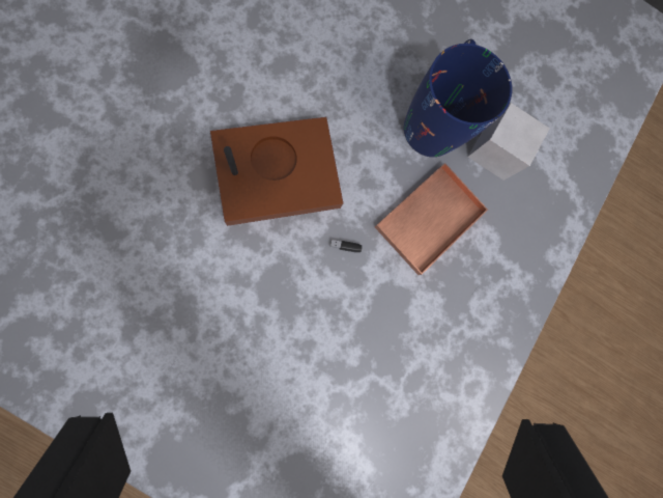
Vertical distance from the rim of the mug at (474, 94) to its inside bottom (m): 0.11
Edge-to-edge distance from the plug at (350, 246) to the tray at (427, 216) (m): 0.03
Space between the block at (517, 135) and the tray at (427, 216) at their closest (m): 0.04
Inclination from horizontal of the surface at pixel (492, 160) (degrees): 90
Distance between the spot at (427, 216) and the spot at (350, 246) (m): 0.11
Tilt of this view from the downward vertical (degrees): 11
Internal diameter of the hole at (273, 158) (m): 0.05
